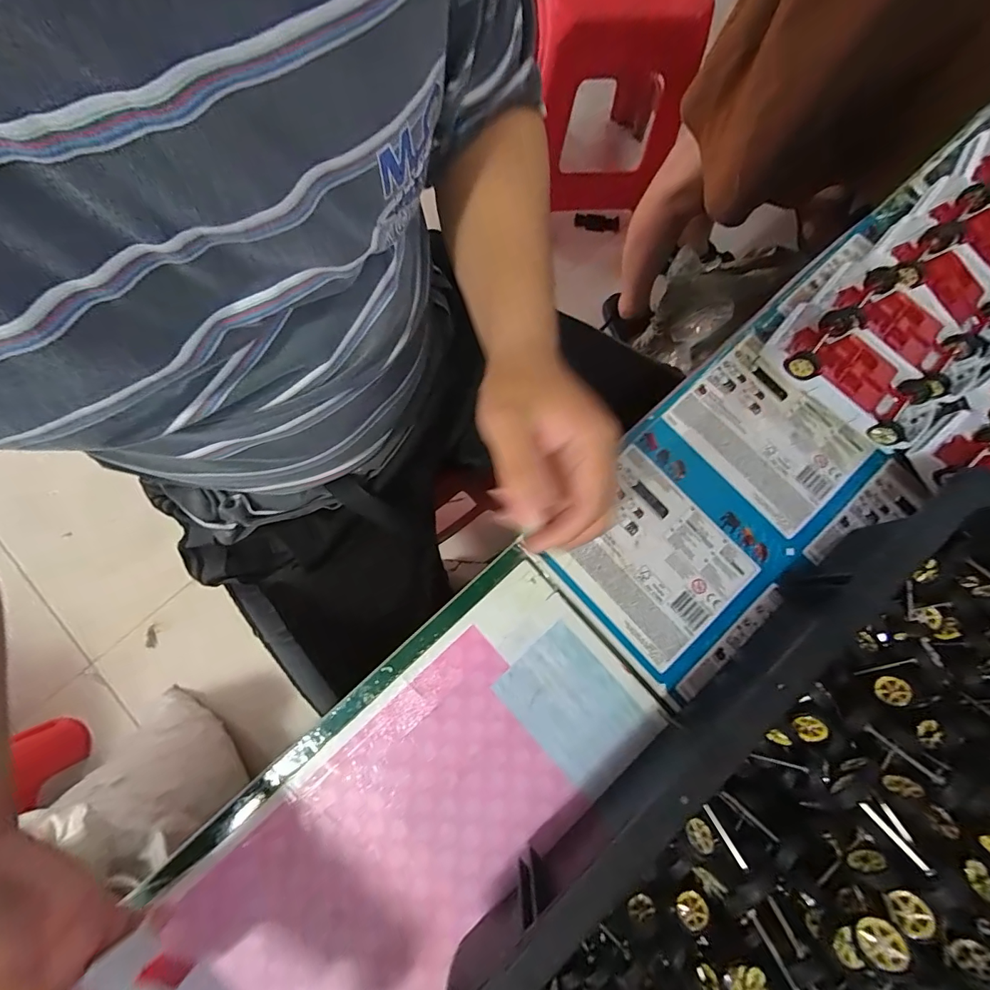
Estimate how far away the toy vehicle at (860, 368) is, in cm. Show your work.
Edges: (786, 319), (925, 431)
True span ≈ 13.7 cm
Apparent span = √((925 - 786)² + (431 - 319)²) = 179 px
Focal length ≈ 440 px
Distance = focal length · true span / apparent span = 440 · 13.7 / 179 = 33.7 cm
